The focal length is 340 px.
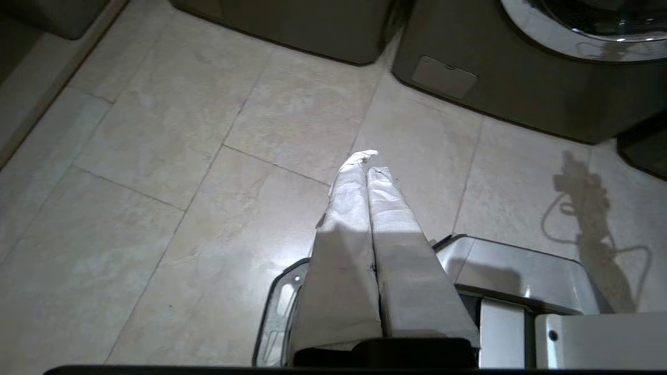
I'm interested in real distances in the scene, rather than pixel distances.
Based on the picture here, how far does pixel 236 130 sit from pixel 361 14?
1.477 ft

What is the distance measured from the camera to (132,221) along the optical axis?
0.867 metres

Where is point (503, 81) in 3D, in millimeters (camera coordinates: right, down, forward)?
(441, -283, 868)

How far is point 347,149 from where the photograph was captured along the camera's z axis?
0.958 m

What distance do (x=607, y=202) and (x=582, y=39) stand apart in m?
0.512

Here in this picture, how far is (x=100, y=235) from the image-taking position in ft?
2.800

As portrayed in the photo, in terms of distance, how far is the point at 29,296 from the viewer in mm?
807

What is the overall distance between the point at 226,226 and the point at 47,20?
72.5 centimetres

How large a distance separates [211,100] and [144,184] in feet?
0.979

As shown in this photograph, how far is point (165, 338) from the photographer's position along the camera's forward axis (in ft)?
2.608

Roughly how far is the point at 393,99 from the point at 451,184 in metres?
0.302

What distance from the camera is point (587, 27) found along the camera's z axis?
26.33 inches

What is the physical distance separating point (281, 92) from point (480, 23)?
55.0cm

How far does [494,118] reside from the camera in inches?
39.92

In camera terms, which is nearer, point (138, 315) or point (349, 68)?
point (138, 315)

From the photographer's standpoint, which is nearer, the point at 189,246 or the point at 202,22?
the point at 189,246

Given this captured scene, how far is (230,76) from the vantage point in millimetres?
1009

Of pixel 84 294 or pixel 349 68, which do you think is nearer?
pixel 84 294

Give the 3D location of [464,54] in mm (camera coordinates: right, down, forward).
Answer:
(327, -338, 833)

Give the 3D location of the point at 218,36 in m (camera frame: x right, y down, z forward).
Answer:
(-0.351, -0.478, 1.045)

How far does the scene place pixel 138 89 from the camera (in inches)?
38.60
